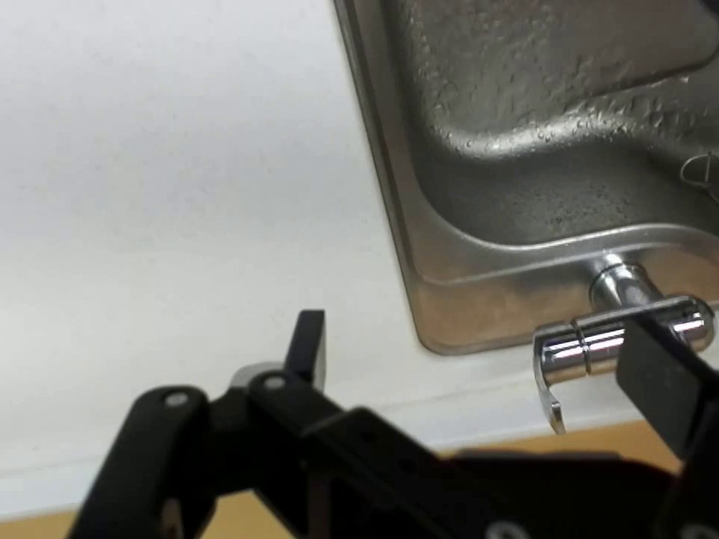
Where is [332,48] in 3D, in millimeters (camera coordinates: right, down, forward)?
(-18, -144, 358)

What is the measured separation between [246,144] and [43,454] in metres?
0.45

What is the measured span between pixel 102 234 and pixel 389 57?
262 millimetres

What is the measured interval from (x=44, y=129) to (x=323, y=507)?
1.278 ft

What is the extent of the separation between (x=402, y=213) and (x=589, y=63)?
0.962ft

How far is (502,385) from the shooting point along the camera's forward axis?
54.6cm

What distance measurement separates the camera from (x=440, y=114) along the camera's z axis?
0.58 m

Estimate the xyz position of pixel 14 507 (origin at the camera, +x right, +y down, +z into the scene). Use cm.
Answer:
(-36.8, 25.5, 59.6)

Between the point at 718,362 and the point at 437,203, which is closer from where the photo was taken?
the point at 437,203

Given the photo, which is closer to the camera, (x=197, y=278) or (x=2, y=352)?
(x=197, y=278)

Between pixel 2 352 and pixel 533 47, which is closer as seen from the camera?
pixel 2 352

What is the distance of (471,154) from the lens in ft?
1.93

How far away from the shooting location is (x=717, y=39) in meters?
0.56

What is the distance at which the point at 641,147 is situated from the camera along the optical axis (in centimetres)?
58.0

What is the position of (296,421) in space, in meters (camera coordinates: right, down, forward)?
(-0.011, 0.028, 0.101)

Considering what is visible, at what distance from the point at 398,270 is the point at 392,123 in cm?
12.5

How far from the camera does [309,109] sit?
0.38 m

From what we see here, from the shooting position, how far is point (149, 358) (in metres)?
0.52

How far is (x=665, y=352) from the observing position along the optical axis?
0.13 m

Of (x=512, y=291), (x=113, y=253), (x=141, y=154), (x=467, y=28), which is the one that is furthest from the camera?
(x=467, y=28)

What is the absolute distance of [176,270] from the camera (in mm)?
461

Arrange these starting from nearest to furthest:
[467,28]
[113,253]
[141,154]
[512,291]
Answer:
[141,154] → [113,253] → [512,291] → [467,28]

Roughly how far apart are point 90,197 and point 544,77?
1.469 ft
